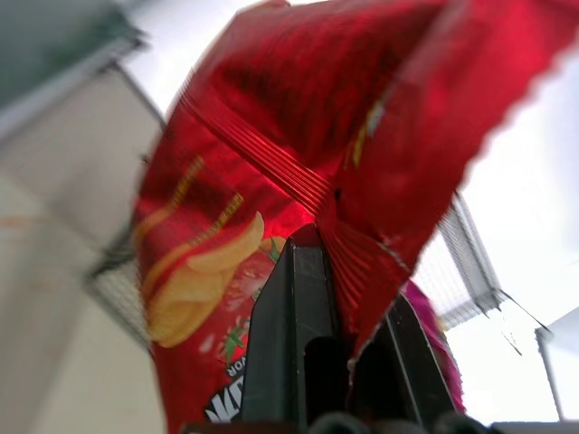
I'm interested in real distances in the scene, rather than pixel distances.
The estimated distance from the spot at pixel (x=467, y=279) to the spot at pixel (x=211, y=336) is 74.6 centimeters.
The estimated distance from the spot at pixel (x=458, y=82) to the spot at pixel (x=297, y=222) is 5.9 centimeters.
The estimated distance from the spot at pixel (x=480, y=265) to the spot at pixel (x=493, y=92) is 73.2 centimeters.
From where the picture was taken, the spot at pixel (x=458, y=82) is about 9.1 centimeters away.
Looking through the camera, the spot at pixel (x=480, y=265) is about 72.5 centimeters away.
Between the spot at pixel (x=484, y=284) and the spot at pixel (x=493, y=92), the nearer to the camera turns out to be the spot at pixel (x=493, y=92).
